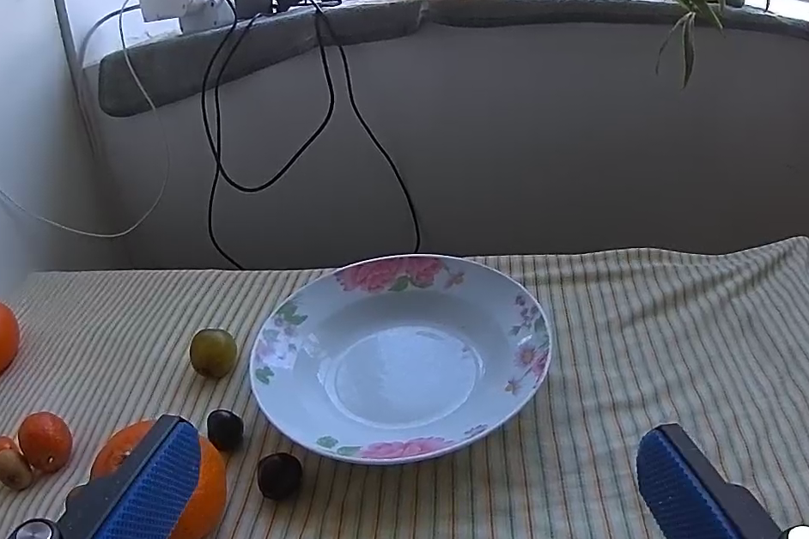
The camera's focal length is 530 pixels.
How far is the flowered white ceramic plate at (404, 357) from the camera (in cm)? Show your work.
Real size ≈ 17.4 cm
Opposite edges: (251, 386), (549, 331)
Size in the image = √((549 - 251)² + (386 - 331)²) = 303 px
Depth = focal length · real size / size in the image = 530 · 17.4 / 303 = 30.4 cm
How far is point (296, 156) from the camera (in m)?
0.589
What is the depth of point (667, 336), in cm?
32.6
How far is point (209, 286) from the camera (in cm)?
42.8
